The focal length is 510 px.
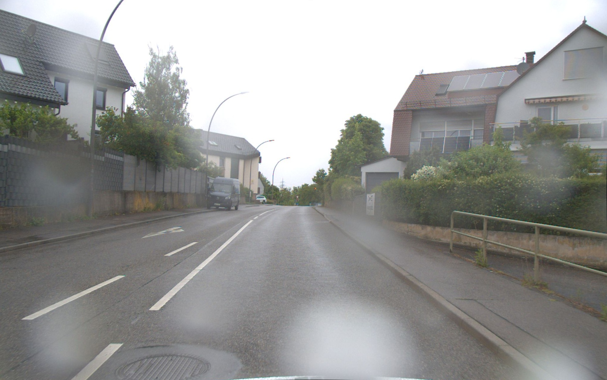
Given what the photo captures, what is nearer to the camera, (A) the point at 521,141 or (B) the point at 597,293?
(B) the point at 597,293

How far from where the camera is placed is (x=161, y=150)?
28.3 metres

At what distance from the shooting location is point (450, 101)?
35.8 meters

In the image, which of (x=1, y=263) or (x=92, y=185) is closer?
(x=1, y=263)

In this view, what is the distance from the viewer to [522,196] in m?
12.9

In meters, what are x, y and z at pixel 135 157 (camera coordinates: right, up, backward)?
(-9.29, 1.51, -27.36)

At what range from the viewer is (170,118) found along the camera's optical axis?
48.5 m

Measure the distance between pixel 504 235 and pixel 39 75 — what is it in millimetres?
26062

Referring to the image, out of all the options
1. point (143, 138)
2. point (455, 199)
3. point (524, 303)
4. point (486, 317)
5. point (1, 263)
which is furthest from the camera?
point (143, 138)

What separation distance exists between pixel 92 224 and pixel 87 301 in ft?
44.9

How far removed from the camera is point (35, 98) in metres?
26.6

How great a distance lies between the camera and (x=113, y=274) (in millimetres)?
9309

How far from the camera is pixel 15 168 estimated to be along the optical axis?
15.7 metres

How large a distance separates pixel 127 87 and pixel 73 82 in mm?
3496

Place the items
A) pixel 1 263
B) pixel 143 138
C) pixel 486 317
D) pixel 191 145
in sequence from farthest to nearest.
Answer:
pixel 191 145 > pixel 143 138 > pixel 1 263 > pixel 486 317

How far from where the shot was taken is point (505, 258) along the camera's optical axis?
1276 cm

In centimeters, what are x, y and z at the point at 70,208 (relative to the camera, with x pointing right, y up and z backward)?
(-904, -78, -1944)

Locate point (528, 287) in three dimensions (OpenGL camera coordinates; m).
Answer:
(3.52, -1.52, -8.15)

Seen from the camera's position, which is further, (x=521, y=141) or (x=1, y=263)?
(x=521, y=141)

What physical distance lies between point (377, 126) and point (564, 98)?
38.8 metres

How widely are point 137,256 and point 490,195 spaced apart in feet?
29.8

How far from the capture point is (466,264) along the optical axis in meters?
10.6

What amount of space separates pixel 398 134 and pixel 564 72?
11312 millimetres
